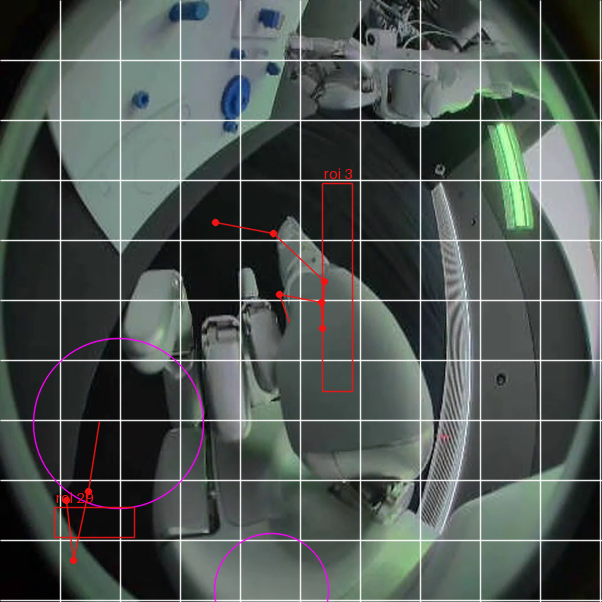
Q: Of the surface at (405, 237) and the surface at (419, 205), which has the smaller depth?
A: surface at (405, 237)
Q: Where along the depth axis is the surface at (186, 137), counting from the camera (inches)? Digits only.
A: 6.3
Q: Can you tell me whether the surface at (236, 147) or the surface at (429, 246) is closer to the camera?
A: surface at (236, 147)
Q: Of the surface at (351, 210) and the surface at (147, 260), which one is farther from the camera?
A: surface at (351, 210)
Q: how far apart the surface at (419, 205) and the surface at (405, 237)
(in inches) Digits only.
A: 28.8
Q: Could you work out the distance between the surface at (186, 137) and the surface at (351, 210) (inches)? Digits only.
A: 41.3
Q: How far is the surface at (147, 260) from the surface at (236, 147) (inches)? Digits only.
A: 10.3
